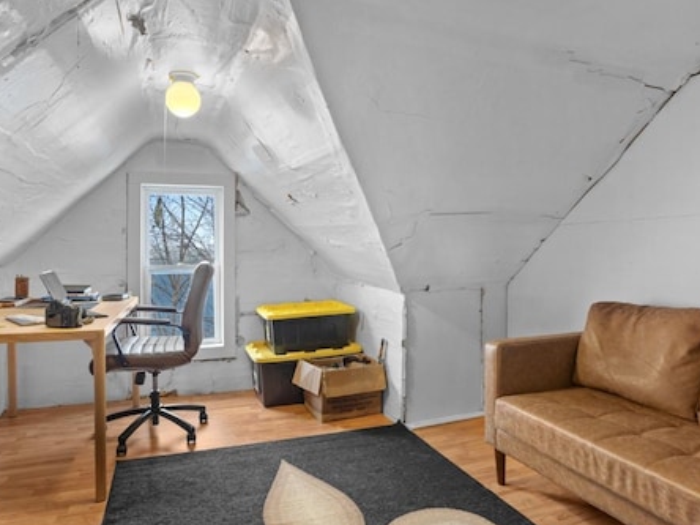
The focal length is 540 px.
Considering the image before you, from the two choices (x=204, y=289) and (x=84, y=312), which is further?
(x=204, y=289)

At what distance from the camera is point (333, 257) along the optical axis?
4011mm

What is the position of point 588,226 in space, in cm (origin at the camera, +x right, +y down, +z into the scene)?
(134, -21, 298)

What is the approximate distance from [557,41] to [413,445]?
7.17 feet

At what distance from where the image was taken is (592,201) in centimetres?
296

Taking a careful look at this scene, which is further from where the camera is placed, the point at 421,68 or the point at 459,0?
the point at 421,68

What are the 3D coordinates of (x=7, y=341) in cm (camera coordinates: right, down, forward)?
(-146, 33, 237)

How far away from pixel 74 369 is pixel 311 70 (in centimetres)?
300

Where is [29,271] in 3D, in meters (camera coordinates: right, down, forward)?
(-2.24, 0.06, 3.85)

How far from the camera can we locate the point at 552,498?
94.4 inches

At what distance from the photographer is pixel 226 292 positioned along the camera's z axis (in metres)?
4.22

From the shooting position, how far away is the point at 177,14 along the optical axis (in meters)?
1.92

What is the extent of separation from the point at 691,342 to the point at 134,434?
3.03 meters

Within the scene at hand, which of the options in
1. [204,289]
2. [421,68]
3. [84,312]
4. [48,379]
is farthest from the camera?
[48,379]

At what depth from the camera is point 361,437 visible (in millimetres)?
3183

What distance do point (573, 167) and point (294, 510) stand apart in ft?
7.07

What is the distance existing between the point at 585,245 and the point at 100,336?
2.55 meters

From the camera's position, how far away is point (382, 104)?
2238mm

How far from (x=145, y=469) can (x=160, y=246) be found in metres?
1.89

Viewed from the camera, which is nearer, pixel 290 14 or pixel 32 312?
pixel 290 14

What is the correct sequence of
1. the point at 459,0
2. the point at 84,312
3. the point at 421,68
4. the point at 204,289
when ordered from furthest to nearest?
the point at 204,289
the point at 84,312
the point at 421,68
the point at 459,0

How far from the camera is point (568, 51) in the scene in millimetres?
2108

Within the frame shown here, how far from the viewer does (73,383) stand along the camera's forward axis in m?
3.93
